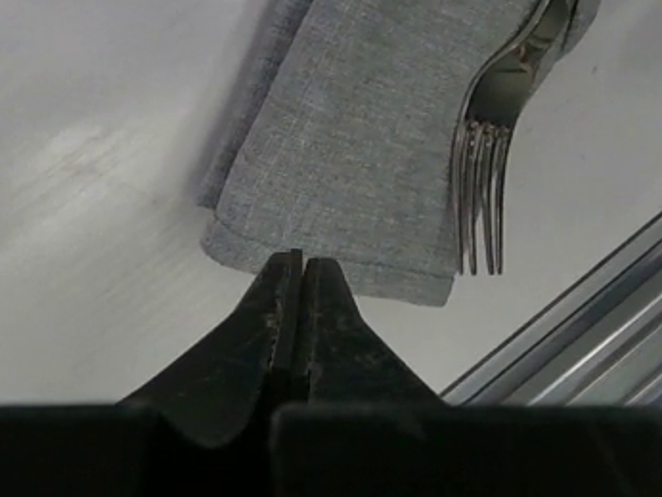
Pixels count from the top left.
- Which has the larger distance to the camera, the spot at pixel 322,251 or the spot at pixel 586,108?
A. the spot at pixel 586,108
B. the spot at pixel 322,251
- A. the spot at pixel 586,108
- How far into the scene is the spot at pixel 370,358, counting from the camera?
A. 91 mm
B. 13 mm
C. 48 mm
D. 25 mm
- A. 91 mm
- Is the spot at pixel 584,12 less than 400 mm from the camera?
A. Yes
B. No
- A. Yes
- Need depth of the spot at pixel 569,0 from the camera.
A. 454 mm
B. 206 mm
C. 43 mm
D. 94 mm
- B. 206 mm
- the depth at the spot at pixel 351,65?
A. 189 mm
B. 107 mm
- A. 189 mm
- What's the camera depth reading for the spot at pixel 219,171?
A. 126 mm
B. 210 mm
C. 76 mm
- B. 210 mm
